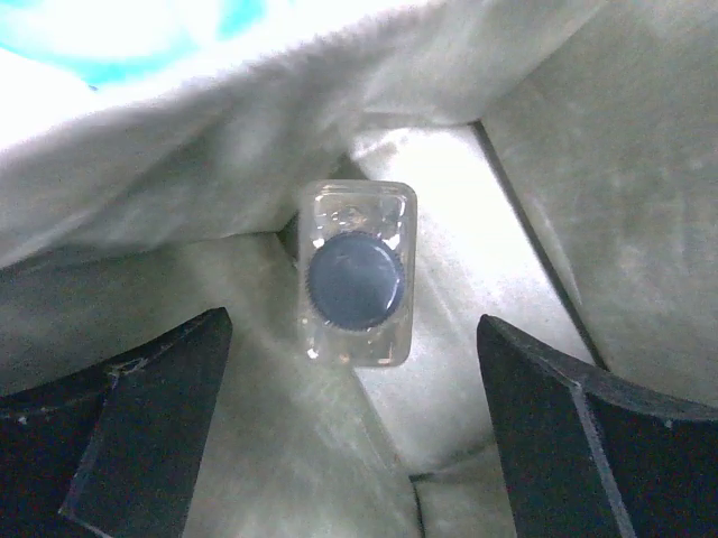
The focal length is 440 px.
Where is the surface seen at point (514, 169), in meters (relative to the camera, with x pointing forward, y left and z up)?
(0.284, -0.101, 0.066)

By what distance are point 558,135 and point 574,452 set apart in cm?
19.2

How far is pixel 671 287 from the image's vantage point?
20.8cm

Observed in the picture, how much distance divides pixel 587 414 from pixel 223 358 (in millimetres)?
108

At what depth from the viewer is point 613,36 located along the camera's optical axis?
0.173 meters

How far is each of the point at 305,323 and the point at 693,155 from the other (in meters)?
0.163

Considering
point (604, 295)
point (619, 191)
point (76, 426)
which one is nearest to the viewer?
point (76, 426)

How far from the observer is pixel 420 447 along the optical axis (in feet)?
1.118

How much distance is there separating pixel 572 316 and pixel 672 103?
0.193 m

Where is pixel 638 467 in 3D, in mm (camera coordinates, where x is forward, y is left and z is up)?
(65, -42, -29)

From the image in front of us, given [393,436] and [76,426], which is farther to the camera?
[393,436]

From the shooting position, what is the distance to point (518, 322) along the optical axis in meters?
0.329

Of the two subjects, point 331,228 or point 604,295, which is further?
point 604,295

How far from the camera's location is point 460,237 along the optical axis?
0.324 m

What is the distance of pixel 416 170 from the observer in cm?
32.0

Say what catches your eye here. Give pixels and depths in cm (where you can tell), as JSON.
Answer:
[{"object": "canvas bag", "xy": [628, 169], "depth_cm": 20.0}, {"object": "clear yellowish bottle", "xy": [357, 277]}]

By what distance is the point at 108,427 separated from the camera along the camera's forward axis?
77mm

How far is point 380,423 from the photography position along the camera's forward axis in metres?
0.336
